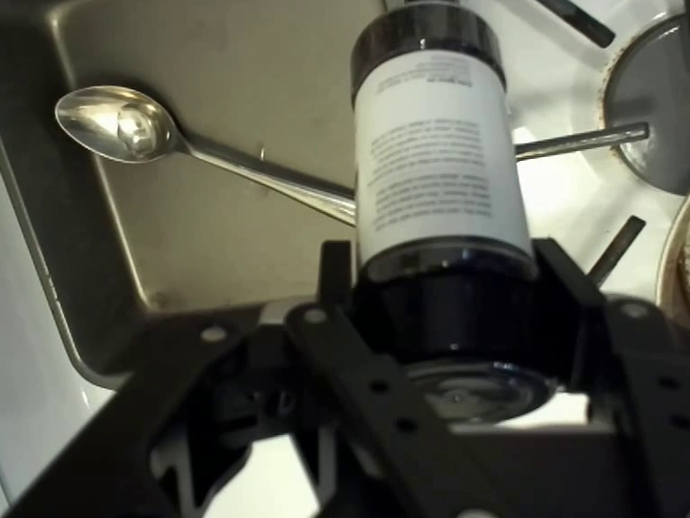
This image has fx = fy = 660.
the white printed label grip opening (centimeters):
3.8
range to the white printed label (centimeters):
14.4
